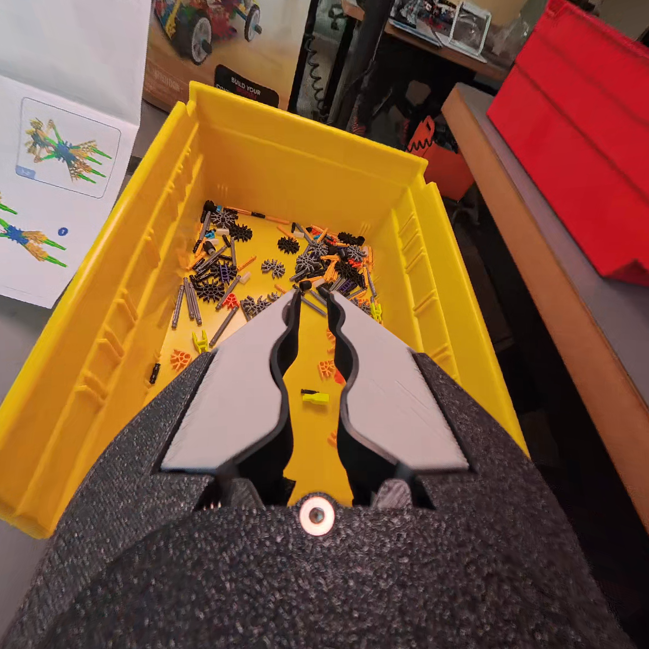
> The surface at x=218, y=215 and the yellow bin seen at x=115, y=316: which of them is farther from the lens?
surface at x=218, y=215
> Range to the surface at x=609, y=233 (cm)?
24.1
> What's the depth of the surface at x=571, y=291 in this frame (cm)?
22.6
> The surface at x=155, y=312 vs the surface at x=45, y=443, which is nearer the lens?
surface at x=45, y=443
> From the camera, how far is the surface at x=300, y=101 (cm)?
202.4
> please estimate depth for the surface at x=313, y=45
I need it in cm.
265.9
